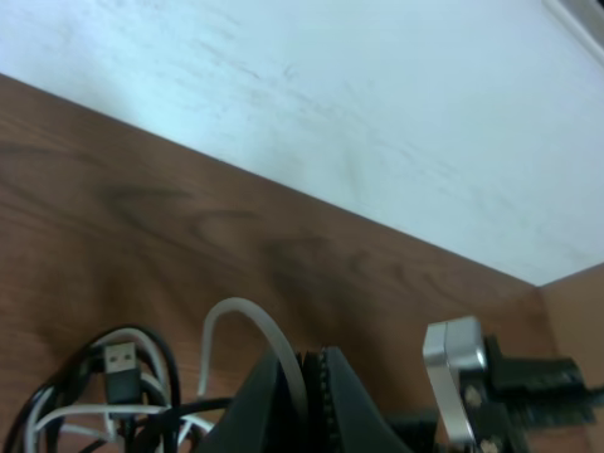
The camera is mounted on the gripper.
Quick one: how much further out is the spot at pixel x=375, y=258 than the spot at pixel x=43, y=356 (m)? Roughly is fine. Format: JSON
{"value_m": 0.30}
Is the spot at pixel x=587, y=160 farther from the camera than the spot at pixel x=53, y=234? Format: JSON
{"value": true}
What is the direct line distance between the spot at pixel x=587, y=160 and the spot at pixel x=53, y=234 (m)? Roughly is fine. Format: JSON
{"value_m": 0.65}
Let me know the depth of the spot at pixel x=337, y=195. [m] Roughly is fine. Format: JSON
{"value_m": 0.60}
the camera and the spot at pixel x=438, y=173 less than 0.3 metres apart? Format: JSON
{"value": false}
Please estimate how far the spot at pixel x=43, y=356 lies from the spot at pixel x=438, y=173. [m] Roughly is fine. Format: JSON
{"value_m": 0.50}
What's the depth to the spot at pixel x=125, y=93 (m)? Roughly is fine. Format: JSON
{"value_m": 0.44}
